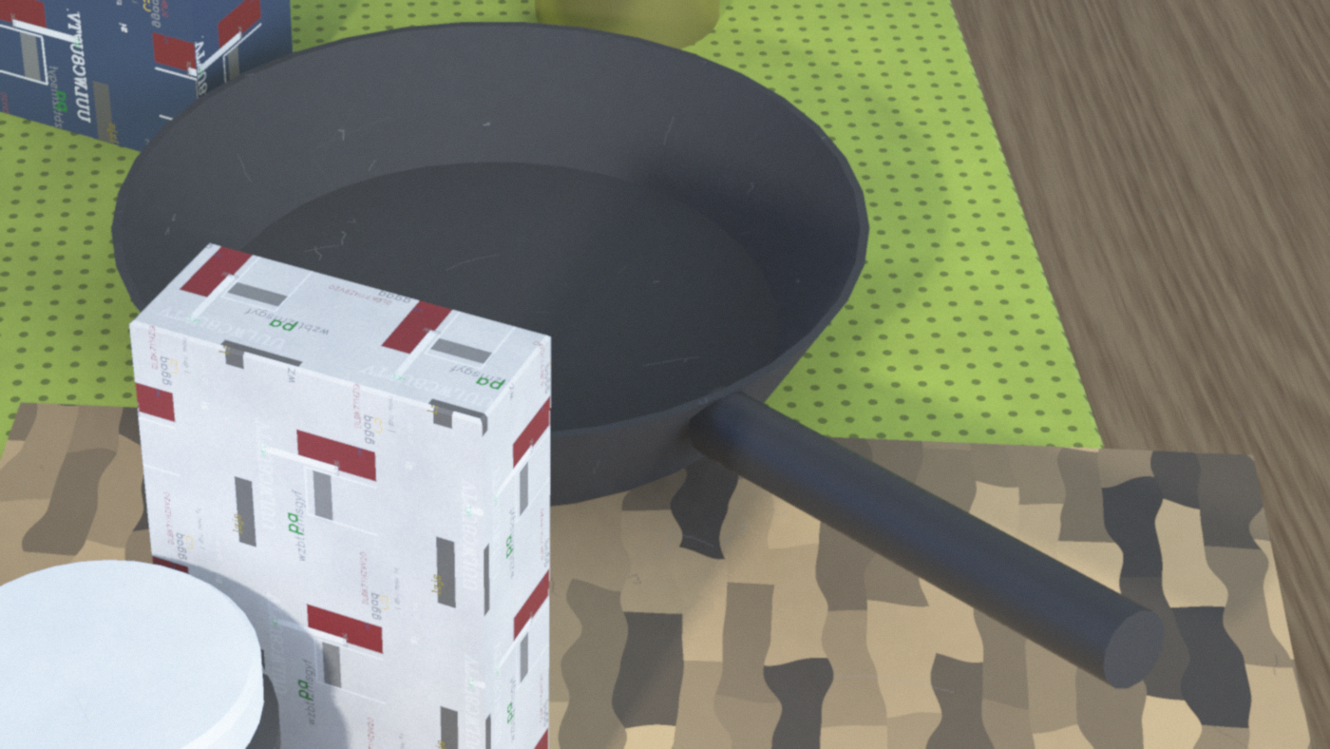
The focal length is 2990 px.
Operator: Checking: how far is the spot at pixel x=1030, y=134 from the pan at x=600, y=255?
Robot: 1.428 meters
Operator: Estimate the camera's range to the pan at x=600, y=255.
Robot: 1.007 meters
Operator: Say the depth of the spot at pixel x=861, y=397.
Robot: 0.954 meters
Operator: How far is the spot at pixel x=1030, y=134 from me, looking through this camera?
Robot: 2.392 meters
